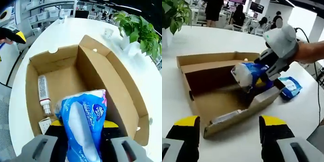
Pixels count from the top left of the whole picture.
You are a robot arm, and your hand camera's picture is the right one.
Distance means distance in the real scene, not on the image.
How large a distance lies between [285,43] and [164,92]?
1.221ft

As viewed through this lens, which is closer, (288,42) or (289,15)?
(288,42)

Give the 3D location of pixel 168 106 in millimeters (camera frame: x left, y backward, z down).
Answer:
(208, -223, 80)

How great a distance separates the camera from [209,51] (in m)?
0.530

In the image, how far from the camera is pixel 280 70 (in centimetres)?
25.5

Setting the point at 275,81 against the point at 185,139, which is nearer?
the point at 185,139

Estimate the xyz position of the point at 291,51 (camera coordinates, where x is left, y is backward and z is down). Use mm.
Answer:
(-118, -215, -67)

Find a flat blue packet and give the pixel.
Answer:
[289, 88]

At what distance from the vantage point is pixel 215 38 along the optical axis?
2.365ft

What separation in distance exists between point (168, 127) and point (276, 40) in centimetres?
33.9

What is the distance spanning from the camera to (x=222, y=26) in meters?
2.827

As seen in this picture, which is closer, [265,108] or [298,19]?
[265,108]

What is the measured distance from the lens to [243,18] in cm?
253.3

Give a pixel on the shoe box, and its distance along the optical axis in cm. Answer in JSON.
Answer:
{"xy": [217, 97], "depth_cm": 31.3}

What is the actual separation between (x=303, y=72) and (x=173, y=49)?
976 millimetres

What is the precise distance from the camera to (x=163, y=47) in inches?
15.88

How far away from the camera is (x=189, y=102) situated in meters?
0.242

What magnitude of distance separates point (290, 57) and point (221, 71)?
206mm

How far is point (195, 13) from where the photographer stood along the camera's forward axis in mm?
2408
